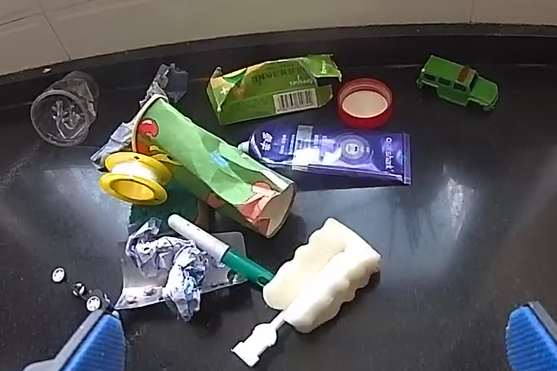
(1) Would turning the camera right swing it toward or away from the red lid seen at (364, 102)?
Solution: Toward.
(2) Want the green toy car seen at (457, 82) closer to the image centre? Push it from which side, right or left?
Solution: Right.
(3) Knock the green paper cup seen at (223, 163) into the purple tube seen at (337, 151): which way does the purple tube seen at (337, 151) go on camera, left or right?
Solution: Right.
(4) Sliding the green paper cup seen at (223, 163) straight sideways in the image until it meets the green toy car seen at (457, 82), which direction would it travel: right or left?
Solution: Right.
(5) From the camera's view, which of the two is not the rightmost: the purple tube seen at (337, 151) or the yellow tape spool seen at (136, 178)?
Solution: The yellow tape spool.
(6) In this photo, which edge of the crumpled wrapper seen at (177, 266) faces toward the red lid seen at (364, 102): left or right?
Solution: Right.
